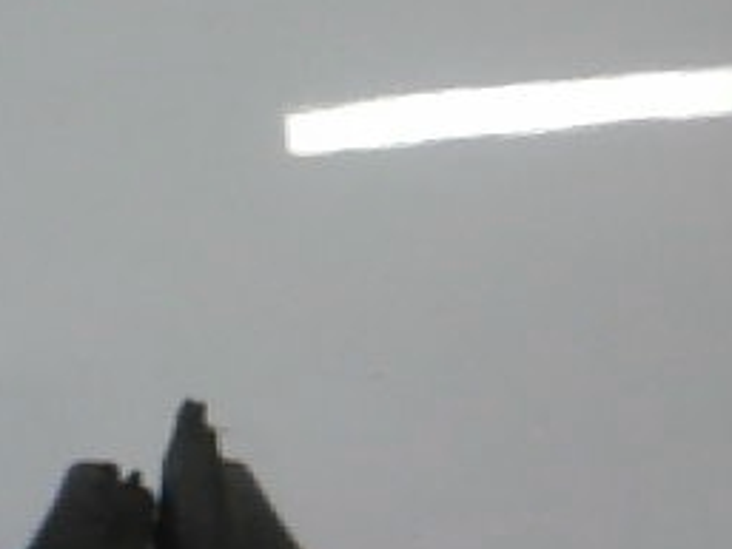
The surface at (266, 348) lies at roughly 411 mm from the camera.
The surface at (24, 411) is at a depth of 403 mm.
Looking through the camera, the surface at (84, 223) is about 403 mm away.
Looking through the camera, the surface at (605, 103) is about 420 mm away.
